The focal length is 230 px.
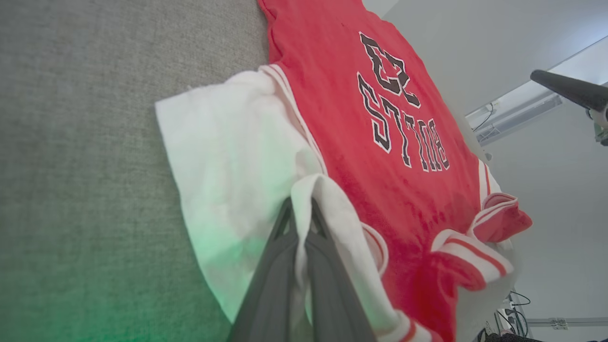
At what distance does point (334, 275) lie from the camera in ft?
0.214

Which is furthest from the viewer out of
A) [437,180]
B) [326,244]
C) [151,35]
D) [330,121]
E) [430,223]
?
[437,180]

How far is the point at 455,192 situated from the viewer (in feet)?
0.830

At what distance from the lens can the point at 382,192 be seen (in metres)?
0.159

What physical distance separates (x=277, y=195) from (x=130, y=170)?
54 millimetres

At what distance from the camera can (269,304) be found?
0.191 feet

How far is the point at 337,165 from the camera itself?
13.6 cm

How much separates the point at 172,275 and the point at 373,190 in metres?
0.118

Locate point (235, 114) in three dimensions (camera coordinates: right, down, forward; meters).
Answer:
(-0.031, -0.030, 0.103)

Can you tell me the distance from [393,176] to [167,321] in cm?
15.9

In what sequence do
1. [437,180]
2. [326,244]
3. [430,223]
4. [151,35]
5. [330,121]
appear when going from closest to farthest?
[326,244] < [151,35] < [330,121] < [430,223] < [437,180]

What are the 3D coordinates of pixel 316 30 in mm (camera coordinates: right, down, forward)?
(9, -120, 183)

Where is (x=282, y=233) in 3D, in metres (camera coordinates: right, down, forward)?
(-0.008, 0.018, 0.081)

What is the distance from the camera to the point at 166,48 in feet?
0.325

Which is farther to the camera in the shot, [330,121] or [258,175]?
[330,121]

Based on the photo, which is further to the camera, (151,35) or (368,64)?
(368,64)

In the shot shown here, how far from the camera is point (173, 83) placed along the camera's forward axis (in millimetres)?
97

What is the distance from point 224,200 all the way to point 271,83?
0.234 ft

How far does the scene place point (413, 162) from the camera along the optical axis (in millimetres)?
210

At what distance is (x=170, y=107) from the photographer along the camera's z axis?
0.303ft

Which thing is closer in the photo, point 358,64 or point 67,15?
point 67,15

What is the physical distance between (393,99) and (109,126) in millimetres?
225

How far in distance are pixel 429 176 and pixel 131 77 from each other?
0.234 metres
